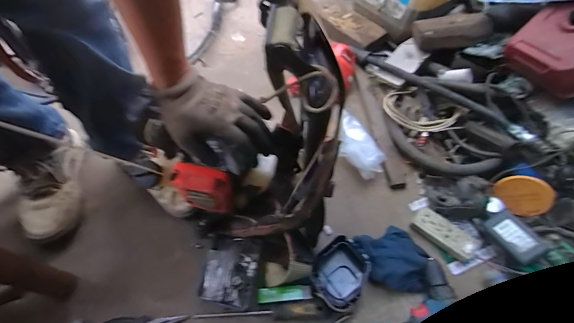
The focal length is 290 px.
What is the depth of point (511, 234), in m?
0.573
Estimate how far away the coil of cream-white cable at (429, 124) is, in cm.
75.7
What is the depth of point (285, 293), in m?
0.548
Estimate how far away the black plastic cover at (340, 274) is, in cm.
57.4
